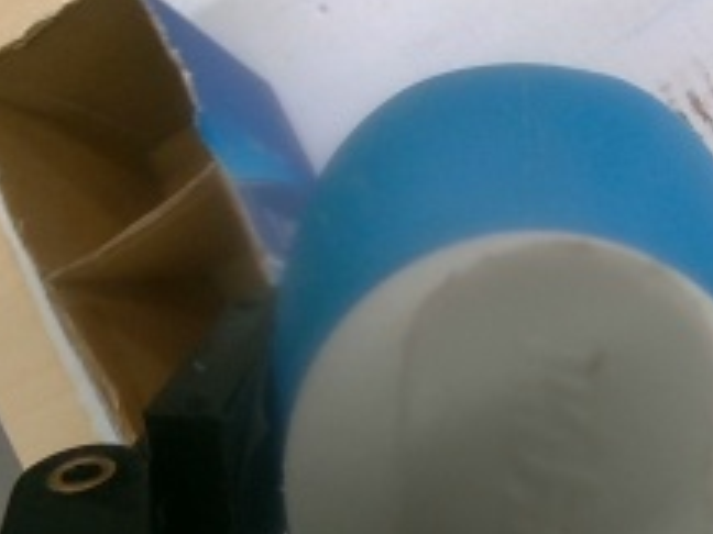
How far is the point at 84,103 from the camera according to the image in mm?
410

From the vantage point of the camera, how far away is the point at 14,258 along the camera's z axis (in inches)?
21.76

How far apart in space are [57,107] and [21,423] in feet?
0.888

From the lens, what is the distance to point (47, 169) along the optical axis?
38.2 centimetres

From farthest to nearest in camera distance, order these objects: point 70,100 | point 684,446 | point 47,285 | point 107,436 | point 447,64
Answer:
point 107,436, point 447,64, point 70,100, point 47,285, point 684,446

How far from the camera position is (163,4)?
34.7cm

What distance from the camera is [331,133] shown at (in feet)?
1.549

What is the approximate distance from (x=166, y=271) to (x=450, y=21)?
230mm

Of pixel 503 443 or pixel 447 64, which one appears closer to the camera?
pixel 503 443

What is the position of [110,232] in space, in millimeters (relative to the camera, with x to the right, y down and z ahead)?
(-132, -18, 405)

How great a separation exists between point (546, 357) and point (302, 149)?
1.381ft

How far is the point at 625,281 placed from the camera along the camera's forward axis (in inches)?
2.43

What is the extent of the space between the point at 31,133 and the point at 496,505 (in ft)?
1.238

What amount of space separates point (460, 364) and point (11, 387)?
56.6 cm

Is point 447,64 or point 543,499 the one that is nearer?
point 543,499

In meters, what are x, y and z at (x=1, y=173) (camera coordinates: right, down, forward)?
(-0.160, -0.042, 0.346)

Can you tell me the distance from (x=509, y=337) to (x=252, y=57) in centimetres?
45.6

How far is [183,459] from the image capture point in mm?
75

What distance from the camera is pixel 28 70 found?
1.192ft

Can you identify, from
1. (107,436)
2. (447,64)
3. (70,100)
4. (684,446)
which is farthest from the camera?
(107,436)

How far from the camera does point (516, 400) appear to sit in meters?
0.062

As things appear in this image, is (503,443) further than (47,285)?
No

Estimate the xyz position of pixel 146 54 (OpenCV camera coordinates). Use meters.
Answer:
(-0.108, -0.111, 0.395)
